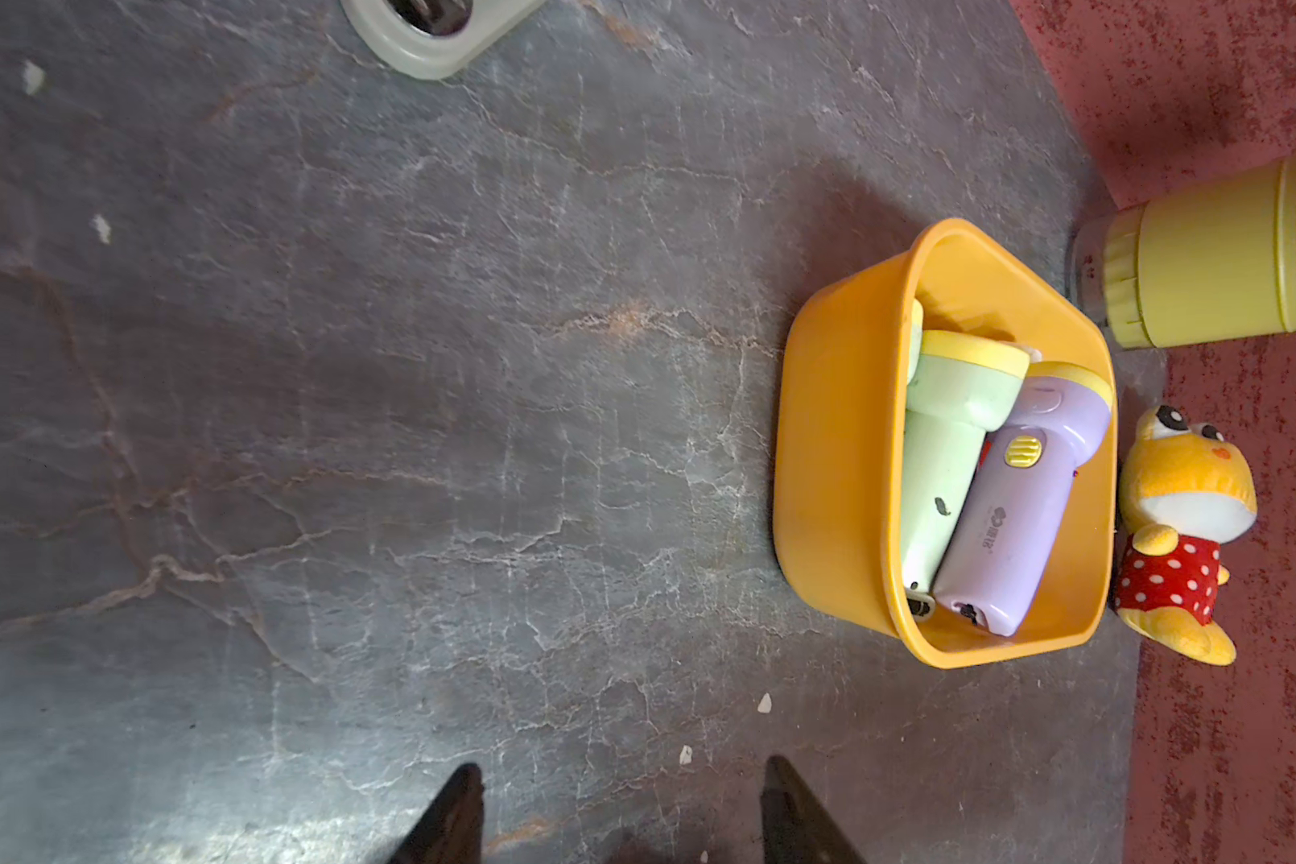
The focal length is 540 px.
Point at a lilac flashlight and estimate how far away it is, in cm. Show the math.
Location: (1050, 437)
Endpoints: (968, 618), (1079, 366)
Size in pixels = sqrt((1079 - 968)^2 + (618 - 366)^2) = 275 px
Real size: about 12.2 cm
Distance from the camera = focal length * real size / size in pixels = 540 * 12.2 / 275 = 24.0 cm
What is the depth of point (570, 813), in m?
0.190
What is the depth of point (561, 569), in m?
0.187
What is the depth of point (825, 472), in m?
0.212
